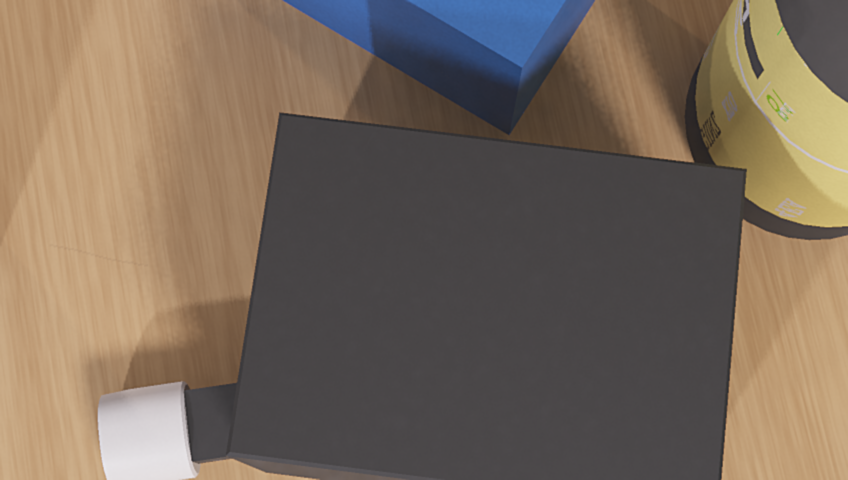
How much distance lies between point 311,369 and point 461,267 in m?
0.035

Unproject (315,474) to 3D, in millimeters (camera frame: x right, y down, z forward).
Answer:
(-23, 50, 295)

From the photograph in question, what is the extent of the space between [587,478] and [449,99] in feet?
0.389

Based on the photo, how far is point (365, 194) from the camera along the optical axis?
10.66 inches

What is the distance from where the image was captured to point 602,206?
270mm

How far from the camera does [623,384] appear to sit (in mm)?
263

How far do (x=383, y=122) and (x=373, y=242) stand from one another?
8.0 centimetres

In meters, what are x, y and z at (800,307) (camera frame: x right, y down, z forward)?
(0.090, 0.016, 0.333)

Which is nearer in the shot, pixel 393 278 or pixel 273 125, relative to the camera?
pixel 393 278

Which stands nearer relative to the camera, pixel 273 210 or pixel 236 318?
pixel 273 210

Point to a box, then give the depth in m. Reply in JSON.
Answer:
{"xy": [486, 310], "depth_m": 0.266}

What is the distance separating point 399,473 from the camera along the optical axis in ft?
0.851

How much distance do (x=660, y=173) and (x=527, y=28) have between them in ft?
0.153

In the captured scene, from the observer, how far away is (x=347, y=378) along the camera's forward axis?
0.863ft

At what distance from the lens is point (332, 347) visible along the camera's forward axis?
10.41 inches

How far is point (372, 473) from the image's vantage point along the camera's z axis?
0.853 feet

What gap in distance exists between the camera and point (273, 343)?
0.265 metres
